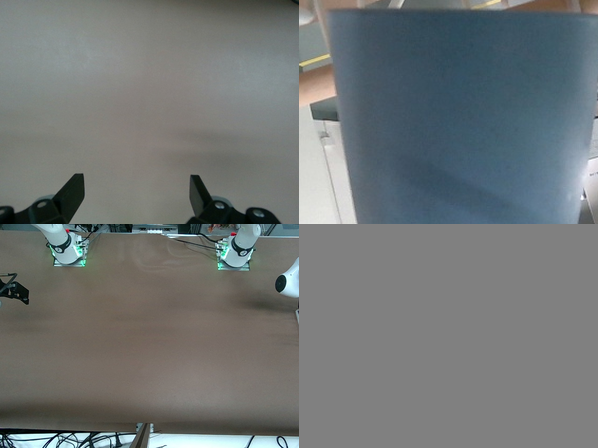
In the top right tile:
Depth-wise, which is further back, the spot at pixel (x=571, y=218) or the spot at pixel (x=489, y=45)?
spot at pixel (x=571, y=218)

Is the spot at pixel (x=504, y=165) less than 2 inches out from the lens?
no

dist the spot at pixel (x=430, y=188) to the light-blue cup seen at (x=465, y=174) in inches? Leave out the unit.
0.4

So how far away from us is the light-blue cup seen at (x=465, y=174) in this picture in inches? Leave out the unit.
3.8

